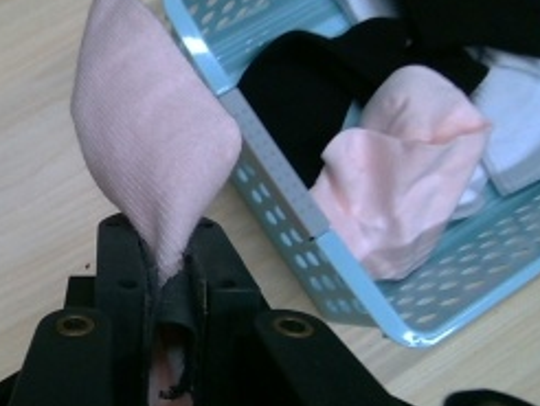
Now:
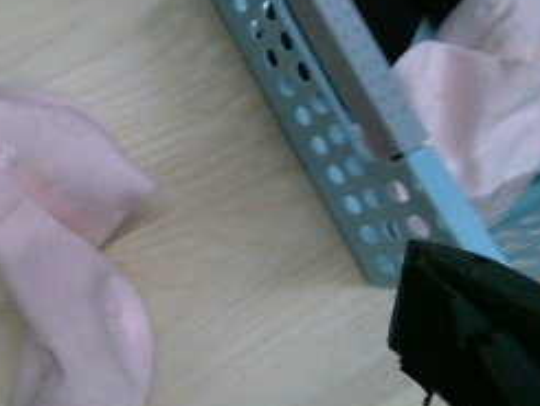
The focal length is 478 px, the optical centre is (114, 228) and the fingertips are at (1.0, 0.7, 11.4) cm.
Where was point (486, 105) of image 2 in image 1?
[397, 176]
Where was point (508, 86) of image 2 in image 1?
[410, 163]
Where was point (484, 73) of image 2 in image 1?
[392, 152]
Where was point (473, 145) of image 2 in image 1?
[393, 207]
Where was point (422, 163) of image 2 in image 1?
[327, 243]
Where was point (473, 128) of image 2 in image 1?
[391, 193]
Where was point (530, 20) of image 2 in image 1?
[421, 111]
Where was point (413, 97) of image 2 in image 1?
[342, 173]
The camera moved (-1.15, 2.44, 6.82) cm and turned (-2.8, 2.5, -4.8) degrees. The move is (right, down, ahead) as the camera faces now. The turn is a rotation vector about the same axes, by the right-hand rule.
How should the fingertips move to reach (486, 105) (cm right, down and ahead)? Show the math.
Match in image 1: (397, 176)
Lens distortion: small
With the camera's turn undone = (397, 176) rotated by (2.8, -2.5, 4.8) degrees = (375, 176)
Parallax in x = 375 - 486 = -111 px
Pixels from centre = 375 - 114 = 261 px
Depth = (focal length * move right - pixels from centre * move ahead) / parallax = (478 * (-1.15) - 261 * 6.82) / (-111) = (-549.7 - 1780.02) / (-111) = -2329.72 / (-111) = 21.0 cm
Right of the camera ≈ 16.5 cm
Down from the camera ≈ -5.5 cm
Offset = (right, down, depth) - fingertips = (16.5, -5.5, 21.0) - (1.0, 0.7, 11.4) = (15.5, -6.2, 9.6) cm
Would closing now pinch that exact spot? no
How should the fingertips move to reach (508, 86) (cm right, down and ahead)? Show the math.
Match in image 1: (410, 163)
Lens distortion: small
With the camera's turn undone = (410, 163) rotated by (2.8, -2.5, 4.8) degrees = (389, 165)
Parallax in x = 389 - 508 = -119 px
Pixels from centre = 389 - 114 = 275 px
Depth = (focal length * move right - pixels from centre * move ahead) / parallax = (478 * (-1.15) - 275 * 6.82) / (-119) = (-549.7 - 1875.5) / (-119) = -2425.2 / (-119) = 20.4 cm
Right of the camera ≈ 17.0 cm
Down from the camera ≈ -6.1 cm
Offset = (right, down, depth) - fingertips = (17.0, -6.1, 20.4) - (1.0, 0.7, 11.4) = (16.0, -6.8, 9.0) cm
Would closing now pinch that exact spot? no
